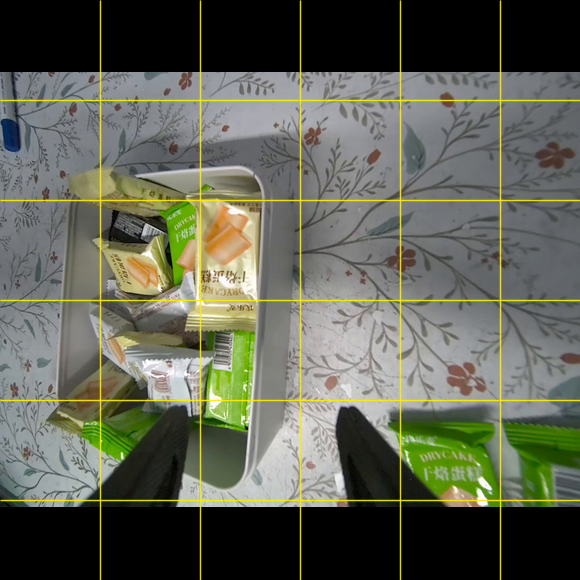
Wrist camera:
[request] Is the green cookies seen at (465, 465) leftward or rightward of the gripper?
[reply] right
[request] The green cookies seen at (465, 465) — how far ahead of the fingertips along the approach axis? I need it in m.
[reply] 0.022 metres
